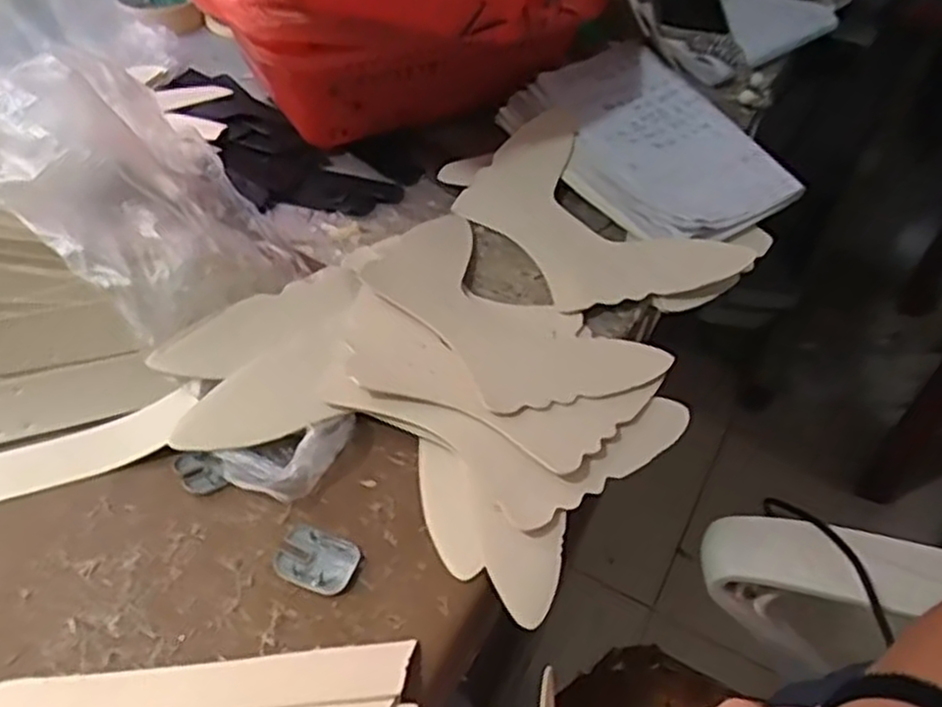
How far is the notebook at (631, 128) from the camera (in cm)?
65.6
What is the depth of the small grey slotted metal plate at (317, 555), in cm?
40.4
